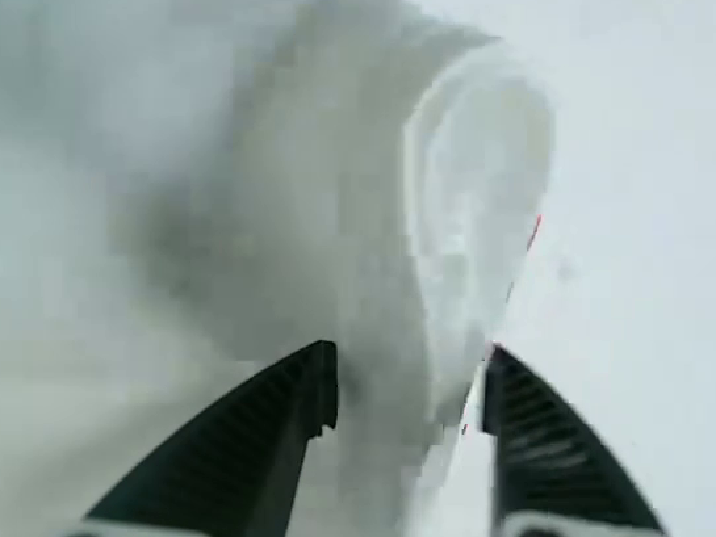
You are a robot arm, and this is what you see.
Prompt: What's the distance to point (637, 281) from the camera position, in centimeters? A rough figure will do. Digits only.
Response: 23

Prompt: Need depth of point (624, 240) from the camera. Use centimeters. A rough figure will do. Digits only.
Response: 23

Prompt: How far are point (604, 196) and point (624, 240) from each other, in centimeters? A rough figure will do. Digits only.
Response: 2

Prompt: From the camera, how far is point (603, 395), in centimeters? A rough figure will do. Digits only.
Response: 22

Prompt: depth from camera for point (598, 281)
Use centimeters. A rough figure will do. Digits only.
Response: 22

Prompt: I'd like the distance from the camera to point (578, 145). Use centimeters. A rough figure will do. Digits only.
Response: 22

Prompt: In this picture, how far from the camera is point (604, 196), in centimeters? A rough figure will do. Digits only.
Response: 23

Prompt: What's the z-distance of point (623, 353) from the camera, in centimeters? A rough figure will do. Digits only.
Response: 23

